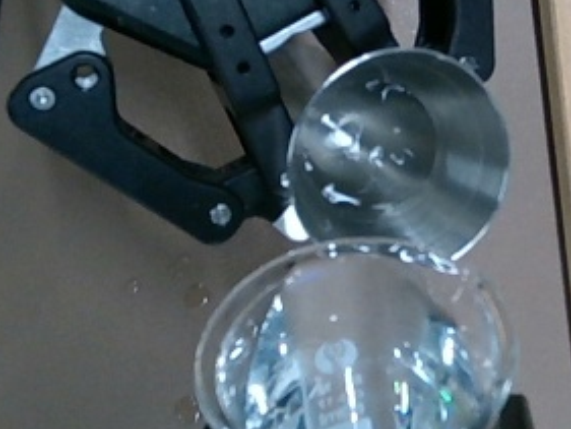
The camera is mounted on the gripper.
How do the spot at x=322, y=108 and the spot at x=112, y=340 compare, which is closer to the camera? Return JSON. -> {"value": "spot at x=322, y=108"}
Find the depth of the spot at x=250, y=401. Measure in inches. Return JSON. -> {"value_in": 5.9}
what depth is the spot at x=309, y=251 at
Measure in inches. Return JSON. -> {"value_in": 6.7}
Give the depth of the spot at x=248, y=147 relative to the camera. Measure in inches. Return JSON. -> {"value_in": 6.7}
Tell me how far into the scene the spot at x=466, y=338 sits, measured from the camera. Measure in inches. Return JSON. -> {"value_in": 6.6}
Please report the distance between the lens and the spot at x=131, y=281. Measure in inches. Return JSON. -> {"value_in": 11.9}
